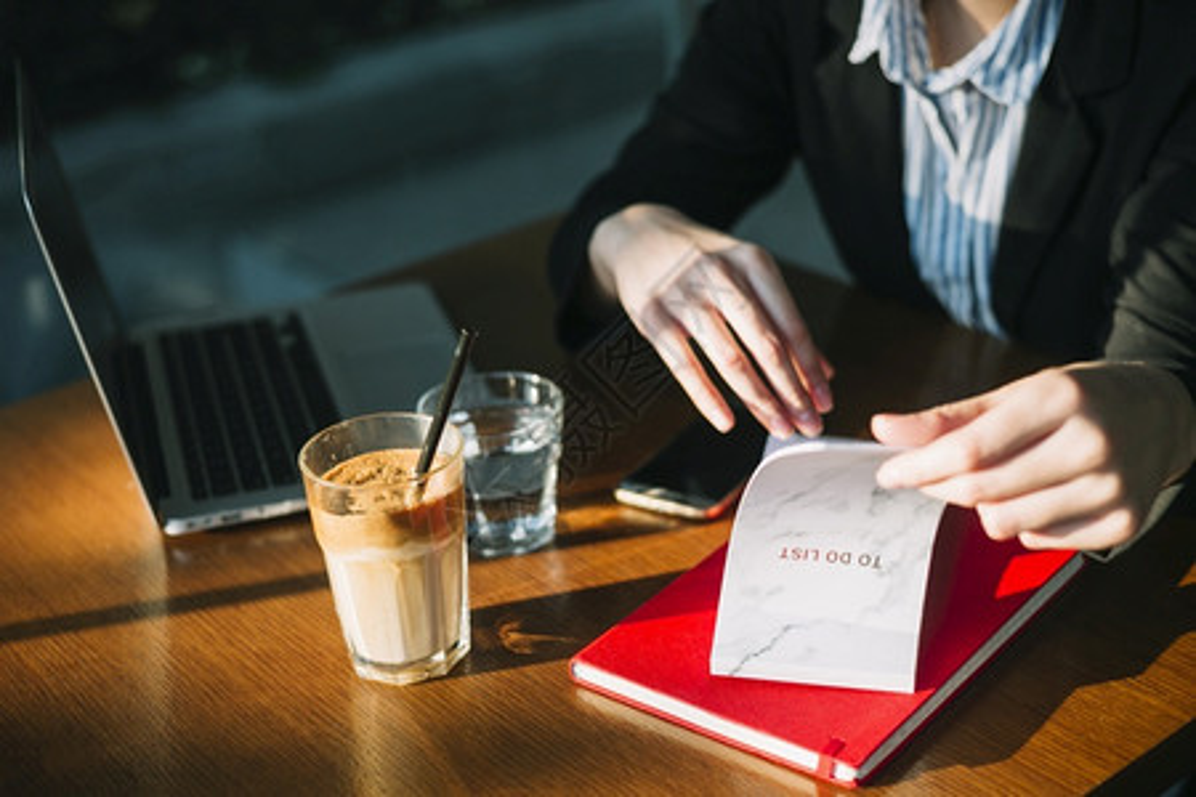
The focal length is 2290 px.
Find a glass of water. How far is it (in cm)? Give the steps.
Location: (508, 458)
Edges: (500, 373), (514, 553)
Apparent span = √((514 − 500)² + (553 − 373)²) = 181 px
Real span ≈ 9.9 cm
Depth = focal length × real span / apparent span = 2290 × 9.9 / 181 = 125.3 cm
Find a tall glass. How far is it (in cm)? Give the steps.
Location: (392, 543)
Edges: (368, 415), (415, 681)
Apparent span = √((415 − 368)² + (681 − 415)²) = 270 px
Real span ≈ 13.2 cm
Depth = focal length × real span / apparent span = 2290 × 13.2 / 270 = 112.0 cm
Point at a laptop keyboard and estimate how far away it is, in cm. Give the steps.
Location: (245, 402)
Edges: (237, 490), (251, 322)
Apparent span = √((251 − 237)² + (490 − 322)²) = 169 px
Real span ≈ 10.3 cm
Depth = focal length × real span / apparent span = 2290 × 10.3 / 169 = 139.6 cm
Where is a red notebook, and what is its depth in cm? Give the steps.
Location: (817, 710)
Edges: (583, 684), (1077, 572)
Apparent span = √((1077 − 583)² + (684 − 572)²) = 507 px
Real span ≈ 24.6 cm
Depth = focal length × real span / apparent span = 2290 × 24.6 / 507 = 111.1 cm
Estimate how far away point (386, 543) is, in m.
1.102
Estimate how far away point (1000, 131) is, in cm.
146.8
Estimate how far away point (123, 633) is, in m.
1.193
